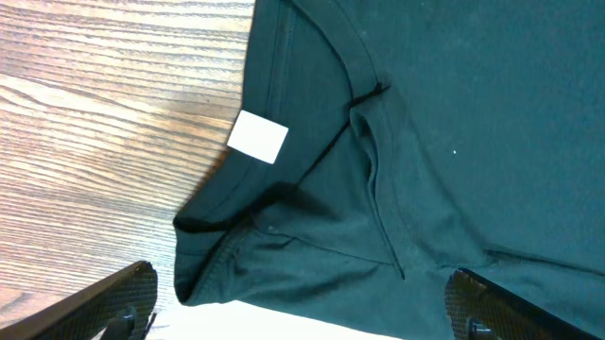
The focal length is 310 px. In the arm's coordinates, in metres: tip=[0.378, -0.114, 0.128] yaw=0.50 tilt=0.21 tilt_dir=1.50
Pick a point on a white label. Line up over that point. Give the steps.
White label: pixel (257, 137)
Going straight down, the gripper lands at: (281, 165)
Gap right in the image: about -0.017 m
Gap up in the image: about 0.022 m
Image right, in the arm's axes = (cos(yaw), sin(yaw)) = (cos(0.50), sin(0.50)) = (0.878, 0.479)
Image up, in the arm's axes = (-sin(yaw), cos(yaw)) = (-0.479, 0.878)
Move = gap right * image right + gap up * image up = -0.017 * (0.878, 0.479) + 0.022 * (-0.479, 0.878) = (-0.025, 0.011) m
New position = tip + move = (0.378, -0.114) + (-0.025, 0.011) = (0.353, -0.103) m
Distance to move = sqrt((-0.025)^2 + 0.011^2) = 0.027 m
Lined up before the move (within 0.02 m)? 0.027 >= 0.02, so no
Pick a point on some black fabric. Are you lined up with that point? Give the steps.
Black fabric: pixel (433, 178)
Going straight down, the gripper lands at: (281, 165)
Gap right in the image: about 0.118 m
Gap up in the image: about -0.011 m
Image right, in the arm's axes = (cos(yaw), sin(yaw)) = (cos(0.50), sin(0.50)) = (0.878, 0.479)
Image up, in the arm's axes = (-sin(yaw), cos(yaw)) = (-0.479, 0.878)
Move = gap right * image right + gap up * image up = 0.118 * (0.878, 0.479) + (-0.011) * (-0.479, 0.878) = (0.109, 0.047) m
New position = tip + move = (0.378, -0.114) + (0.109, 0.047) = (0.487, -0.067) m
Distance to move = sqrt(0.109^2 + 0.047^2) = 0.119 m
Lined up (within 0.02 m)? 0.119 >= 0.02, so no
